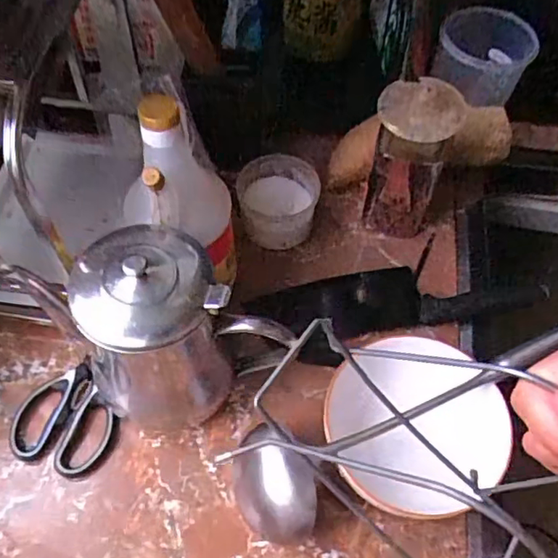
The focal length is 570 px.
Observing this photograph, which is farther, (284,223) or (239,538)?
(284,223)

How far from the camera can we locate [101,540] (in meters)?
0.43

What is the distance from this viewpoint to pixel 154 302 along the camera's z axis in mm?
368

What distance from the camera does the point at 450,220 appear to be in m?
0.62

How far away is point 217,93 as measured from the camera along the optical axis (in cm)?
61.5

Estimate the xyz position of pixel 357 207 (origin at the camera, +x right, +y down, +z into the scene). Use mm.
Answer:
(82, -75, 634)

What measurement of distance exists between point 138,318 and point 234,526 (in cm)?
19.9

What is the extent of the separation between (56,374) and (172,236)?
7.97 inches

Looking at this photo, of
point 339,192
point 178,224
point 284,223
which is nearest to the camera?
point 178,224

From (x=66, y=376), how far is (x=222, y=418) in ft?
0.47

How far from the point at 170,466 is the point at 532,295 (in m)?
0.37

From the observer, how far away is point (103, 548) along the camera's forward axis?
43.1cm

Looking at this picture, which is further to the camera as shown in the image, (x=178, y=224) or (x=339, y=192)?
(x=339, y=192)

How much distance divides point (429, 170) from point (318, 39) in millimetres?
236

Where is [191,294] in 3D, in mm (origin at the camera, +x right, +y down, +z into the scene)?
(-59, 12, 377)

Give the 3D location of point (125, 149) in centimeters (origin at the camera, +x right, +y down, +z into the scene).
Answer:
(-16.0, -13.0, 59.2)

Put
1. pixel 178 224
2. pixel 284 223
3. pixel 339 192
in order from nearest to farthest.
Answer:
pixel 178 224, pixel 284 223, pixel 339 192

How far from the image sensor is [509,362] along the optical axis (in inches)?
17.39

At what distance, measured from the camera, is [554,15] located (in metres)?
0.84

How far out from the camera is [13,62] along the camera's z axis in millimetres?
463

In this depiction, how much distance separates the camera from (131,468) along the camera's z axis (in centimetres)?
46.7

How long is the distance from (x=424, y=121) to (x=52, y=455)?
0.42 meters
